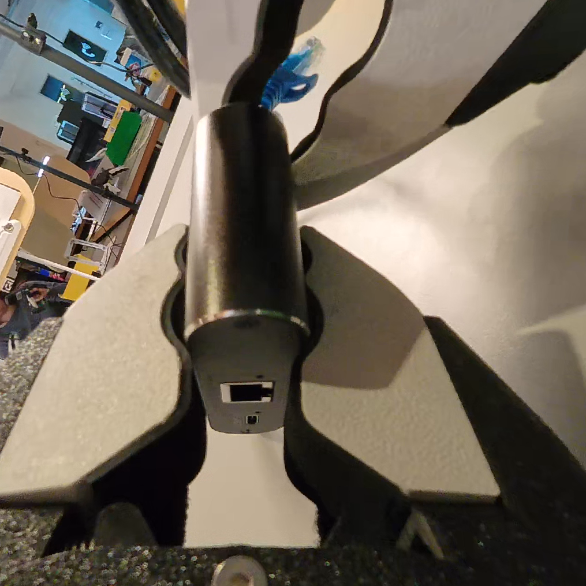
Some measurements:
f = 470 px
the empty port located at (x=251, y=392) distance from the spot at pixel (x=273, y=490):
0.125 m
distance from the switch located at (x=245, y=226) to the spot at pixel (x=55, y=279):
2.405 m
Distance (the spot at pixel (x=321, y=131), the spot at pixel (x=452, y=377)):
0.062 m
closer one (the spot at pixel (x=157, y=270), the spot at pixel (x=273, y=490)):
the spot at pixel (x=157, y=270)
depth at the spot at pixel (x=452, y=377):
0.084 m
